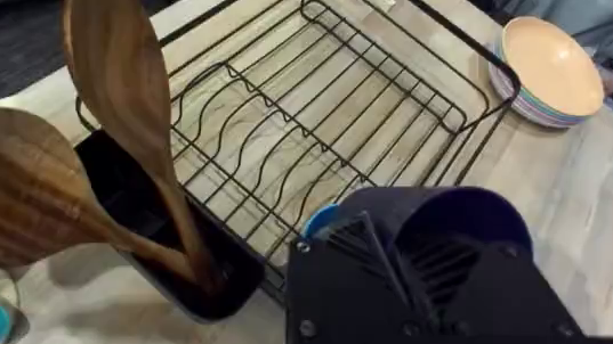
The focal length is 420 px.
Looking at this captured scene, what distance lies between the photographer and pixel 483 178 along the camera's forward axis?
553 millimetres

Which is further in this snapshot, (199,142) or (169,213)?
(199,142)

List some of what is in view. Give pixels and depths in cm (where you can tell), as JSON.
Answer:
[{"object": "cup", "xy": [466, 220]}, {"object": "dark utensil holder", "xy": [176, 291]}, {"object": "rack", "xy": [306, 104], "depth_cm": 51.7}]

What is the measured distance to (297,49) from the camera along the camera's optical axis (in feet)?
1.83

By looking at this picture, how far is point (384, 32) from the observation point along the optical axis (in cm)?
63.0

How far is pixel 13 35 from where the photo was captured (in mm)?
1383

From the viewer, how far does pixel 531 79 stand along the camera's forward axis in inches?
25.52

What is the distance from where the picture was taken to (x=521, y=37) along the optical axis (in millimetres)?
666

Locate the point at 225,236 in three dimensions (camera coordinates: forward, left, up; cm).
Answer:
(28.0, 5.6, -4.4)

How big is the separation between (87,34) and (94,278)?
235 mm

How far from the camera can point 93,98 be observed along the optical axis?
0.21m

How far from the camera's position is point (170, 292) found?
0.25 meters

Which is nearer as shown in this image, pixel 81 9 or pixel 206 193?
pixel 81 9

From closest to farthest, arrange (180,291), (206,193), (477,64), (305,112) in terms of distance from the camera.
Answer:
(180,291), (206,193), (305,112), (477,64)

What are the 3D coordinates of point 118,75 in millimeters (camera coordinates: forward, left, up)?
(225, 104, 53)

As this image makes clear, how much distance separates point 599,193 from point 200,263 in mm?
579

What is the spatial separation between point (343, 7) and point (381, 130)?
0.22 metres

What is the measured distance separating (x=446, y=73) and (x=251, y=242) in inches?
15.72
